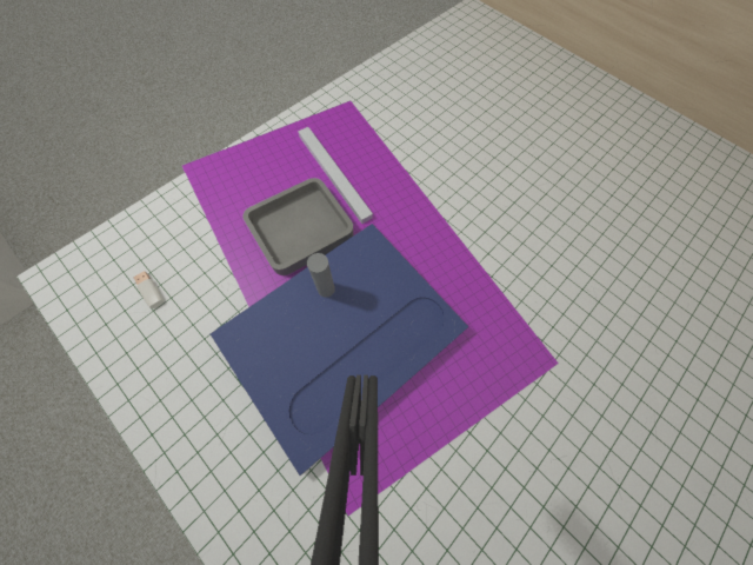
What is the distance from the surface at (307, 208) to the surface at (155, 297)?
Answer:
18 cm
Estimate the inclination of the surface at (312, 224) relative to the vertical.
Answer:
90°
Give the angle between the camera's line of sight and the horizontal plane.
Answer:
68°
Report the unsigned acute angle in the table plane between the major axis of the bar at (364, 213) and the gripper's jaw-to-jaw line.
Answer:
57°
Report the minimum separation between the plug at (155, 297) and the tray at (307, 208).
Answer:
11 cm
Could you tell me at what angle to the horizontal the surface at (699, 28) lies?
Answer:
90°
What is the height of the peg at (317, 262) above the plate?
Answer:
6 cm
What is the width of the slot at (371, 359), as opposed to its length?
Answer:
4 cm
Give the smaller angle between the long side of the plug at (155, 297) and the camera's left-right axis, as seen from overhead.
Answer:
52°
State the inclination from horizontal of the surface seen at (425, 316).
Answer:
0°
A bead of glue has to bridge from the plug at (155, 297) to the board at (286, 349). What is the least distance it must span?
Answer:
7 cm
